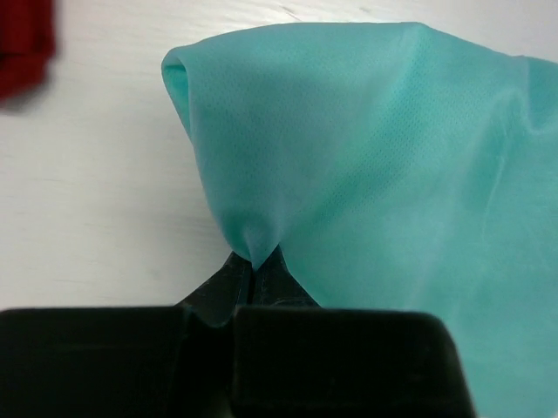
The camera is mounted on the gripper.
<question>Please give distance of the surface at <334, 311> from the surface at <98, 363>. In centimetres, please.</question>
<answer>2.3 centimetres</answer>
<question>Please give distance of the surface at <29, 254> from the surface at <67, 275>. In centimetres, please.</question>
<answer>2.6 centimetres</answer>
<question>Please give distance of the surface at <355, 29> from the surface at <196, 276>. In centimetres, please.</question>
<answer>15.8 centimetres</answer>
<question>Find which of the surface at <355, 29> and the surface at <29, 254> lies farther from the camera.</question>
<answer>the surface at <29, 254></answer>
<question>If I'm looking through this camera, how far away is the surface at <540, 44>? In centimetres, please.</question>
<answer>16.5 centimetres</answer>
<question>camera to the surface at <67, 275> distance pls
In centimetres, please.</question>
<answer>21.5 centimetres</answer>
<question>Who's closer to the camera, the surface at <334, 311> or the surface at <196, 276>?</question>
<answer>the surface at <334, 311></answer>
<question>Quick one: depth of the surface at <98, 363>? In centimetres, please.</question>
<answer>3.2 centimetres</answer>
